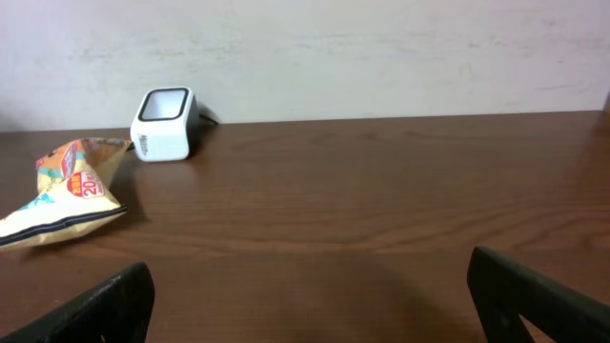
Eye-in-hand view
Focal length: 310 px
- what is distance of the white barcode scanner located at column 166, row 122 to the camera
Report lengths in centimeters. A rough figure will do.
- 47 centimeters.
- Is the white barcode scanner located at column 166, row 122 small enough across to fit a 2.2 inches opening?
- No.
